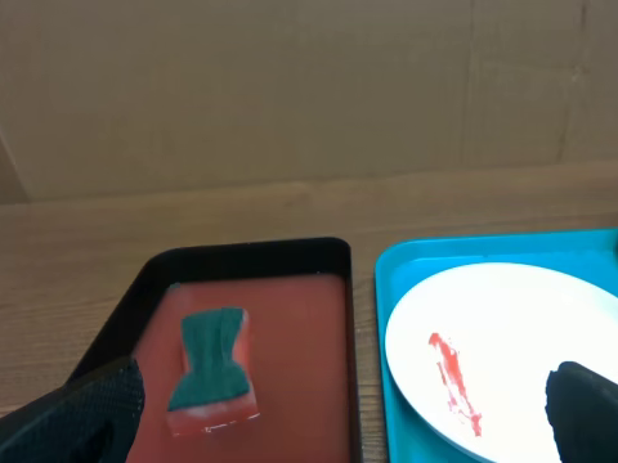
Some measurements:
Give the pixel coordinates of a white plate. (538, 347)
